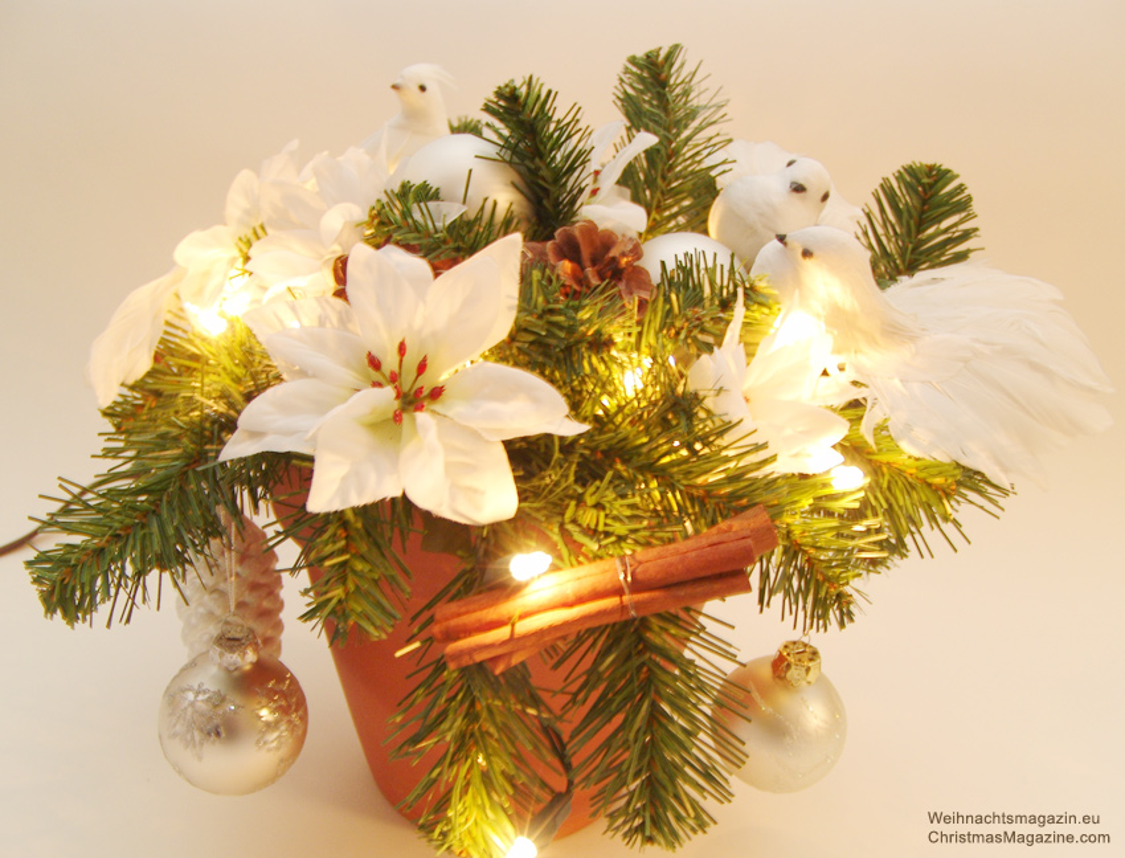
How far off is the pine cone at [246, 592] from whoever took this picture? approx. 59.6 centimeters
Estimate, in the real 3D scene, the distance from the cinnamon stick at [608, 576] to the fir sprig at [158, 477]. approx. 15.6 centimeters
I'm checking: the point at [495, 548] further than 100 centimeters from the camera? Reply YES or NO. NO
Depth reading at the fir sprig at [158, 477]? approx. 52.3 centimeters
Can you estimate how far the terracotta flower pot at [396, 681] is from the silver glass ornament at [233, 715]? approx. 6.4 centimeters
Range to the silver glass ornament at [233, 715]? approx. 56.9 centimeters
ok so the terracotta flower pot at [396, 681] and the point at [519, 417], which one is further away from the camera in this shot the terracotta flower pot at [396, 681]
